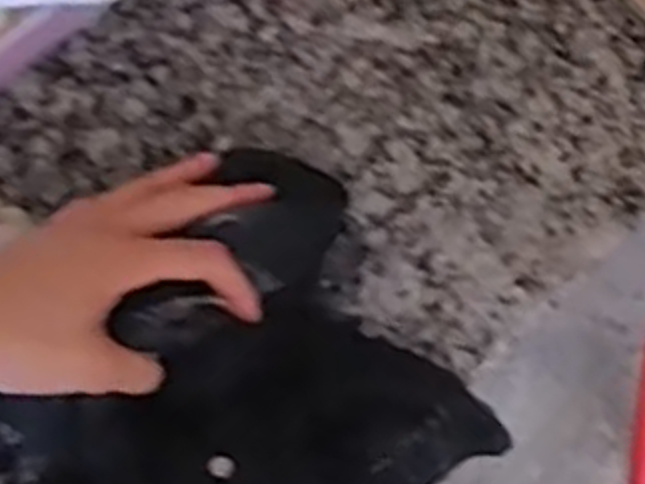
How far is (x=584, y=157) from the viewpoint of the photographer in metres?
0.678

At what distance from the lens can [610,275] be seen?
0.765 metres

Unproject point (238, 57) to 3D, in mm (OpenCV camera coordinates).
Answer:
(-47, -110, 722)

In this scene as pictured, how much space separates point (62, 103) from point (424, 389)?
271 millimetres

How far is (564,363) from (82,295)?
0.346 metres

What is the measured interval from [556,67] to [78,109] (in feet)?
0.925

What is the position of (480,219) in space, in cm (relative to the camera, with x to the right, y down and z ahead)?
(9.2, -1.4, 67.6)

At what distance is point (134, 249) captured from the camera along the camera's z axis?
0.568 m

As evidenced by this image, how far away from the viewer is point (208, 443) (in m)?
0.563

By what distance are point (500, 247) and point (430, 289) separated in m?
0.047

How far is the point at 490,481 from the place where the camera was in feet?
2.470

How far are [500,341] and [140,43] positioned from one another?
0.919 ft

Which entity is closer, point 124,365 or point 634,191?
point 124,365

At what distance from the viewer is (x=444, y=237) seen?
676 mm

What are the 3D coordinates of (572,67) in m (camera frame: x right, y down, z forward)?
(0.151, -0.106, 0.693)

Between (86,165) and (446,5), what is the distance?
232 mm

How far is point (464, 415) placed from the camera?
655 mm

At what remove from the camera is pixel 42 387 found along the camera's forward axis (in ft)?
1.785

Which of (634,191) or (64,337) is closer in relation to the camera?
(64,337)

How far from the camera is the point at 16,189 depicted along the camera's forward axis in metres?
0.717
